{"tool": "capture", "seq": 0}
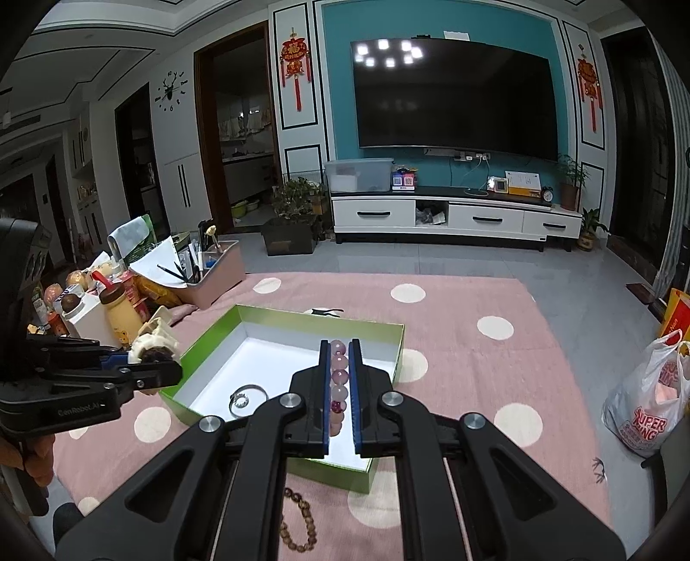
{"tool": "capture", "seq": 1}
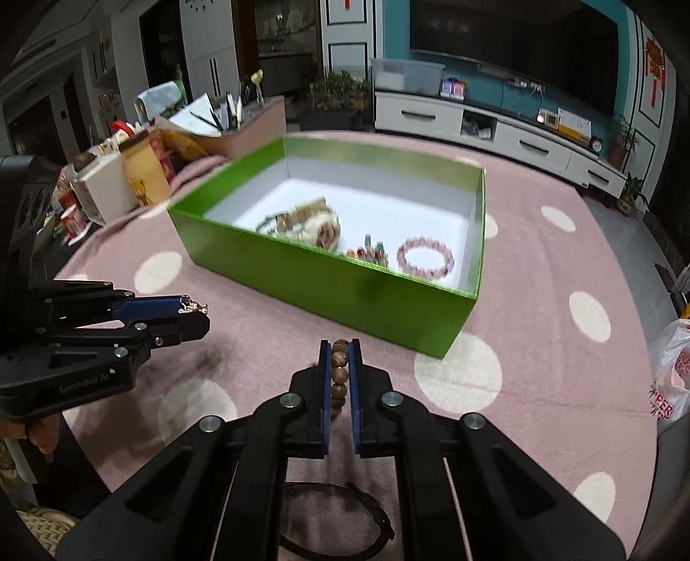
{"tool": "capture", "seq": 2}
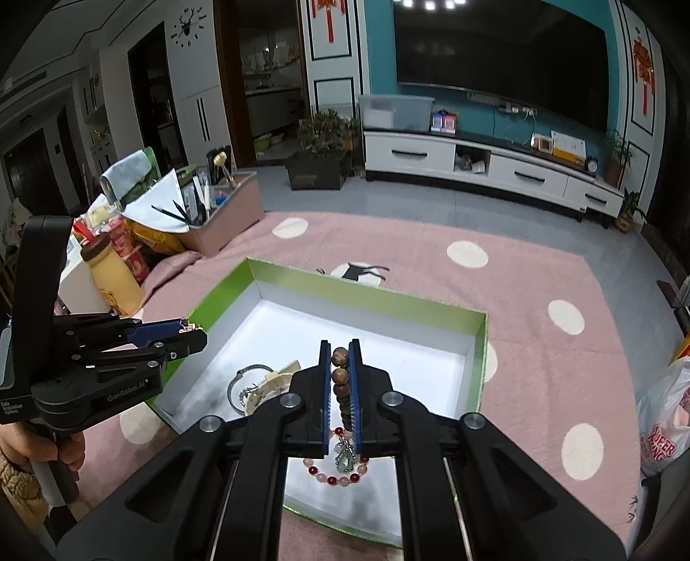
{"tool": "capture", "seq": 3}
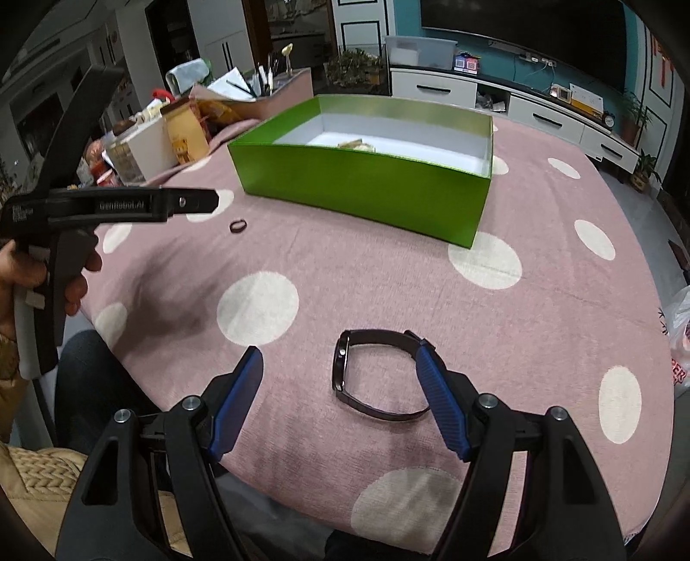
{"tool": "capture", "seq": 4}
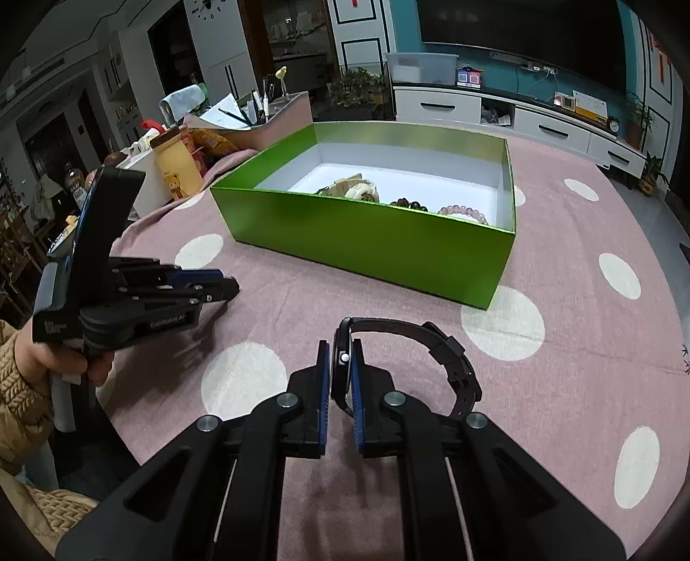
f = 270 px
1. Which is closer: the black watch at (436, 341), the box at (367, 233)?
the black watch
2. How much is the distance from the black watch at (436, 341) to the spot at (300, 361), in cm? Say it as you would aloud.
ten centimetres
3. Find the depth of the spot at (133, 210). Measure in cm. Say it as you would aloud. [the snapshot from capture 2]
forty-two centimetres
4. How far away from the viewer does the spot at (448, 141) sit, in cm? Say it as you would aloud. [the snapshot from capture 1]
one hundred fifty-four centimetres
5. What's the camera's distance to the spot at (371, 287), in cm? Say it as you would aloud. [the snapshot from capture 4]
twenty-one centimetres
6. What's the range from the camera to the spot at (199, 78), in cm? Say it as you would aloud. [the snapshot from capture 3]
fifty centimetres
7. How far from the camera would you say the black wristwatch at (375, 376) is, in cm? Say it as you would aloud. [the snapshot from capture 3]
sixteen centimetres
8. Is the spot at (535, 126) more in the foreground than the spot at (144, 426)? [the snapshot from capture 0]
no
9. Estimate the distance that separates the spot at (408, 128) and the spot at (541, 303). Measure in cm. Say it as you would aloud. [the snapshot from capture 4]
twenty-five centimetres
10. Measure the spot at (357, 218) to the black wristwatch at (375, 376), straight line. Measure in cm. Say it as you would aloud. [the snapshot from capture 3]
fifteen centimetres
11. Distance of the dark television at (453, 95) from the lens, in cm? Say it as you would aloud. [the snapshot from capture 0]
one hundred fifty centimetres
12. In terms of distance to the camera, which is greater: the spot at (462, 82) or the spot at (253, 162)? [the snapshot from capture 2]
the spot at (253, 162)
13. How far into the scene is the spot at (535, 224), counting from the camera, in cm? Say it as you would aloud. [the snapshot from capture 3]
twenty-three centimetres
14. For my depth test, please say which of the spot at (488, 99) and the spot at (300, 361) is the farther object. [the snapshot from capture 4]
the spot at (488, 99)
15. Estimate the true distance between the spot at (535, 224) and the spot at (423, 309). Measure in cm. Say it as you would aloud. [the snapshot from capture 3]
eighteen centimetres
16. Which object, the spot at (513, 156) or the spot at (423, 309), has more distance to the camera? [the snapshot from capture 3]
the spot at (513, 156)
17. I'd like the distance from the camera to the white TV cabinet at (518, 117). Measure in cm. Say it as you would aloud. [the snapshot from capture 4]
one hundred nineteen centimetres
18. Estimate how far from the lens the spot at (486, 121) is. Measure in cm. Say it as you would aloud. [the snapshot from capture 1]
one hundred thirty-eight centimetres
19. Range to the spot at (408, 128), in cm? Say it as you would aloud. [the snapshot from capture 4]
twenty-nine centimetres
